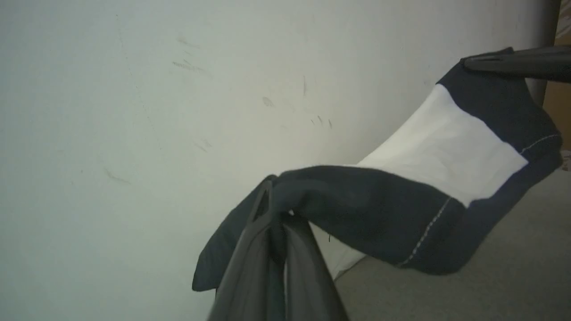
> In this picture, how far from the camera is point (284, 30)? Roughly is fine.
About 0.27 m
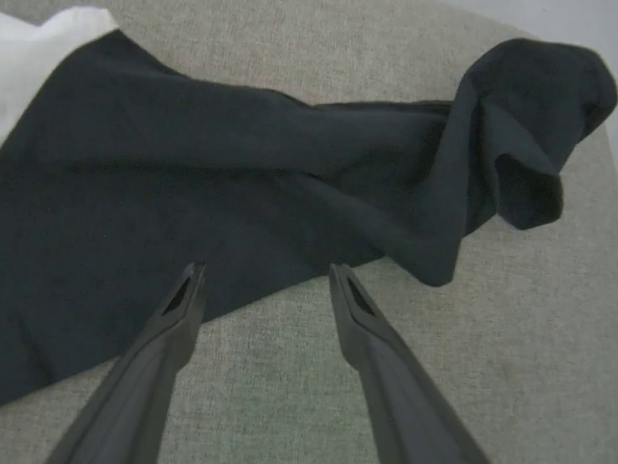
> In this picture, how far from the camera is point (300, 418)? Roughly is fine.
About 0.13 m
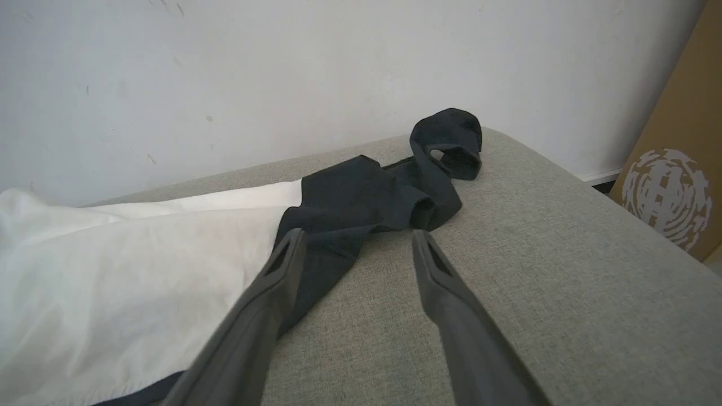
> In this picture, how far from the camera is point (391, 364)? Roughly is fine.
About 0.15 m
